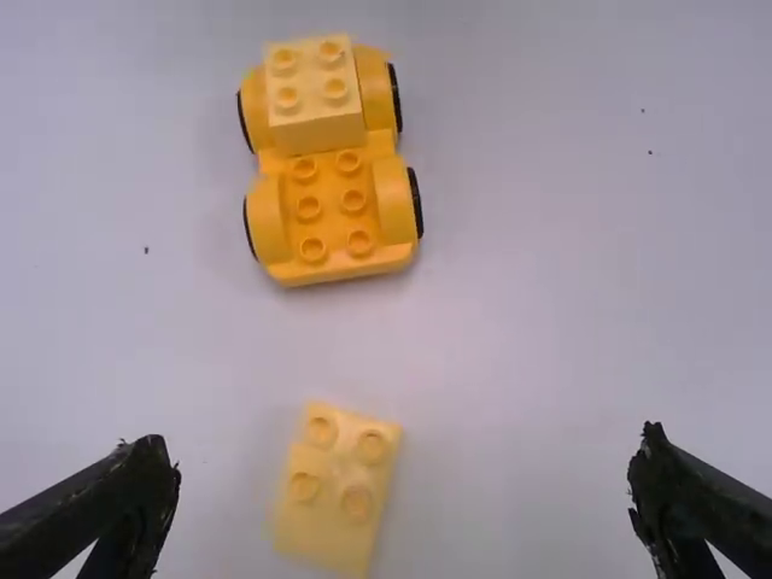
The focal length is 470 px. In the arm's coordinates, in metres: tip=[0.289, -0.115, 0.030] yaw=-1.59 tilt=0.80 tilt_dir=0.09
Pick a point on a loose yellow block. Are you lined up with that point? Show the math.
Loose yellow block: pixel (332, 493)
Going straight down, the gripper lands at: (421, 462)
Error right in the picture: about -0.026 m
Error up in the picture: about -0.008 m
Picture right, in the arm's axes = (cos(yaw), sin(yaw)) = (cos(-1.59), sin(-1.59)) = (-0.019, -1.000)
Picture up, in the arm's axes = (-sin(yaw), cos(yaw)) = (1.000, -0.019)
Move = error right * picture right + error up * picture up = -0.026 * (-0.019, -1.000) + (-0.008) * (1.000, -0.019) = (-0.008, 0.026) m
Goal = tip + move = (0.289, -0.115) + (-0.008, 0.026) = (0.281, -0.089) m
Length of the move = sqrt((-0.008)^2 + 0.026^2) = 0.027 m
Lined up (within 0.02 m)? 0.027 >= 0.02, so no
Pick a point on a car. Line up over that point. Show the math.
Car: pixel (393, 197)
Going straight down, the gripper lands at: (421, 462)
Error right in the picture: about -0.006 m
Error up in the picture: about 0.082 m
Picture right, in the arm's axes = (cos(yaw), sin(yaw)) = (cos(-1.59), sin(-1.59)) = (-0.019, -1.000)
Picture up, in the arm's axes = (-sin(yaw), cos(yaw)) = (1.000, -0.019)
Move = error right * picture right + error up * picture up = -0.006 * (-0.019, -1.000) + 0.082 * (1.000, -0.019) = (0.082, 0.004) m
Goal = tip + move = (0.289, -0.115) + (0.082, 0.004) = (0.371, -0.111) m
Length of the move = sqrt(0.082^2 + 0.004^2) = 0.082 m
Already lined up (within 0.02 m)? 0.082 >= 0.02, so no
